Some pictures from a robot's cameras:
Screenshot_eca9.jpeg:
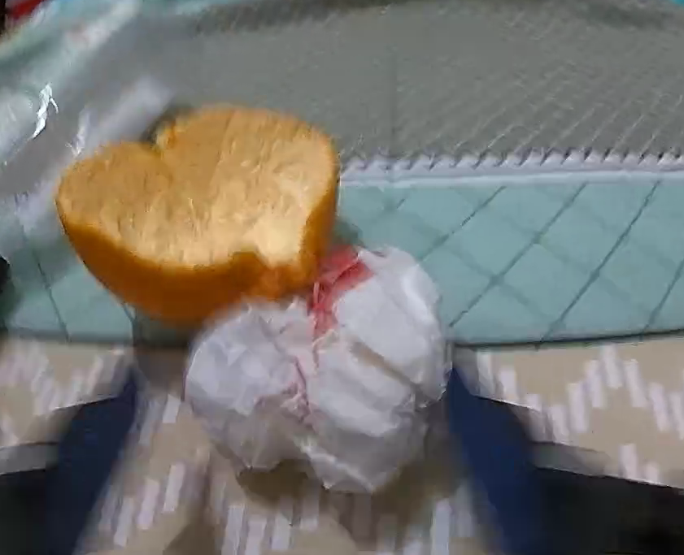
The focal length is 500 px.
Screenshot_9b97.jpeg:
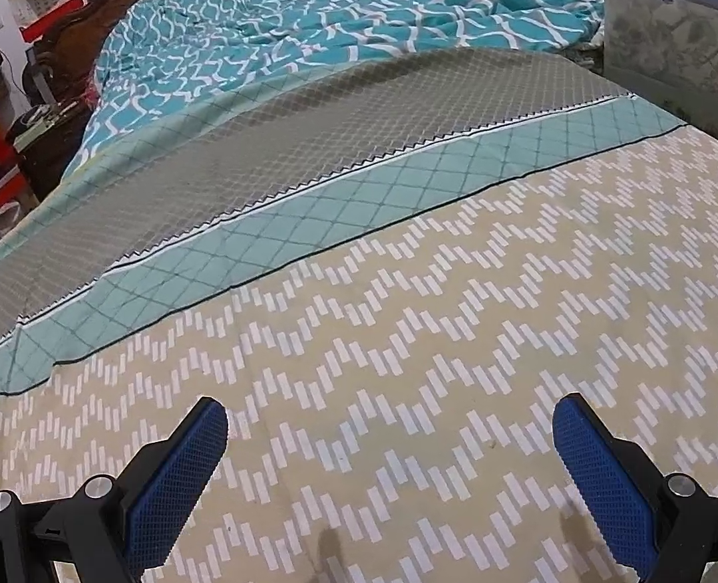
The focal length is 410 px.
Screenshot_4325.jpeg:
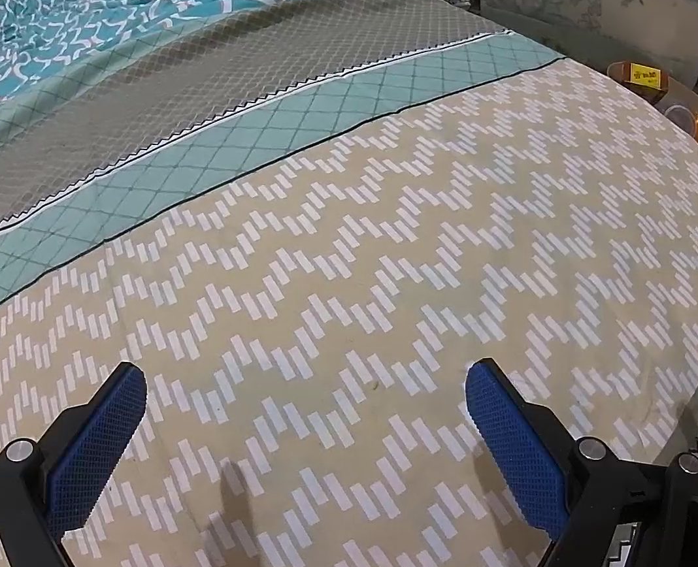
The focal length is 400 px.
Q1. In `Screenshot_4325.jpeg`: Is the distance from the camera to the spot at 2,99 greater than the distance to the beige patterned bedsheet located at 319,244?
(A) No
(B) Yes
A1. (B)

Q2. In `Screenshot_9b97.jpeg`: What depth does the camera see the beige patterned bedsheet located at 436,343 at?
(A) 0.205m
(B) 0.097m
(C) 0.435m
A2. (A)

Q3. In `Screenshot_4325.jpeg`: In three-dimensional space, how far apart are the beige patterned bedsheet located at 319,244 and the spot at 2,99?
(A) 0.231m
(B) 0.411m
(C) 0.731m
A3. (C)

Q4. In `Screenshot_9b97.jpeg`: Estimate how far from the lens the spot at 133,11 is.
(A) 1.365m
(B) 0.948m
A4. (A)

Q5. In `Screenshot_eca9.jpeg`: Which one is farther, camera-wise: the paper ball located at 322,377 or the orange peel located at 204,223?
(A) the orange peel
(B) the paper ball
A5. (A)

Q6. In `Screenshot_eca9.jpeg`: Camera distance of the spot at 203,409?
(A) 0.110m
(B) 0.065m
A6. (A)

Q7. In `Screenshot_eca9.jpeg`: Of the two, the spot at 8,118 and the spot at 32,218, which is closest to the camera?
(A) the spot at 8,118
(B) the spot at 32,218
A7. (A)

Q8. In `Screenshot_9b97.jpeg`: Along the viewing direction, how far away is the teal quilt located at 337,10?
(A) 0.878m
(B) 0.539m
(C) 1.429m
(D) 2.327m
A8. (A)

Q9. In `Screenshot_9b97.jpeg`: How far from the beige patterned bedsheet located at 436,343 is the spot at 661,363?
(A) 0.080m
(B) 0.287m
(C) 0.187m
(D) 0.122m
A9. (D)

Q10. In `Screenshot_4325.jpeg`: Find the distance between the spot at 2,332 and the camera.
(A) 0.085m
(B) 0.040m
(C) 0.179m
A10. (C)

